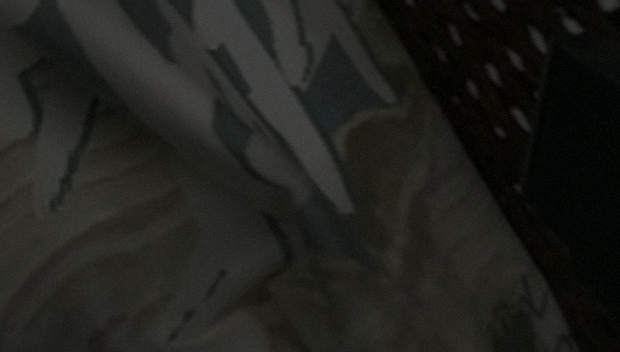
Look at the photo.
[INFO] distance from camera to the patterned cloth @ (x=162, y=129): 129mm.
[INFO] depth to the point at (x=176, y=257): 131mm.
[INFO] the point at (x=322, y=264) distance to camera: 120mm.
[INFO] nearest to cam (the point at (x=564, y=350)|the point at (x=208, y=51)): The point at (x=208, y=51).
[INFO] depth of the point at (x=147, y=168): 140mm.
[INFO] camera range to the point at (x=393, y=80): 184mm.
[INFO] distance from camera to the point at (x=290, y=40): 167mm.
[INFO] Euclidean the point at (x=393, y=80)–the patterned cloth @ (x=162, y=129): 73mm.
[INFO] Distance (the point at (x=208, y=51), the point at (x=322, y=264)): 59mm.
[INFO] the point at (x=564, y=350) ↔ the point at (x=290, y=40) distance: 96mm.
